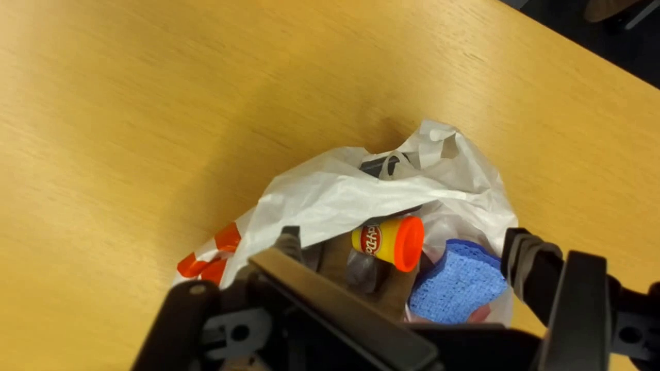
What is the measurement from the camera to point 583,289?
0.326 ft

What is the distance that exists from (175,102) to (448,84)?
263 millimetres

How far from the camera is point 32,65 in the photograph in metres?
0.342

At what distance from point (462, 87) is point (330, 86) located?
0.423 feet

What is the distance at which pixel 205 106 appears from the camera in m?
0.364

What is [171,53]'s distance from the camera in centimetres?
34.6

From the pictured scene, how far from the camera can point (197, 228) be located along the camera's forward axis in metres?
0.408

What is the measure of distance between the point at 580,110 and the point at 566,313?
364 mm

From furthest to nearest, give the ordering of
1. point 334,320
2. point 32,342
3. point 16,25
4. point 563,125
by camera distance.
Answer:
1. point 32,342
2. point 563,125
3. point 16,25
4. point 334,320

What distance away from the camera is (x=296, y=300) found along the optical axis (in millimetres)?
93

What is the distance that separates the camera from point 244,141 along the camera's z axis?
0.378 metres

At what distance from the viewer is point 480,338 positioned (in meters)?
0.090

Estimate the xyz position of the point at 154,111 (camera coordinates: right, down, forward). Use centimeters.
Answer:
(-16.9, -7.3, 36.3)

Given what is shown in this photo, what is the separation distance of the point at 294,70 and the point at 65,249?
31.1 cm

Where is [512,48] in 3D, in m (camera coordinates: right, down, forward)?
(0.171, -0.132, 0.358)

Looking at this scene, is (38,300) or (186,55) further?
(38,300)

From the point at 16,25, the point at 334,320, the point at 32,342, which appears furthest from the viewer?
the point at 32,342

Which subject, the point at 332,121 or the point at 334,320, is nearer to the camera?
the point at 334,320

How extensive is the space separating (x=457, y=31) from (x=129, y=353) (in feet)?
1.676

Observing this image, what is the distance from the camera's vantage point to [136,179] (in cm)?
38.6

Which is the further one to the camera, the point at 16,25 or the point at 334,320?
the point at 16,25

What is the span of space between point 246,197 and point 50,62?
0.213m

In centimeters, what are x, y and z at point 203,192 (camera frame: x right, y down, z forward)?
(-13.3, 0.6, 39.5)
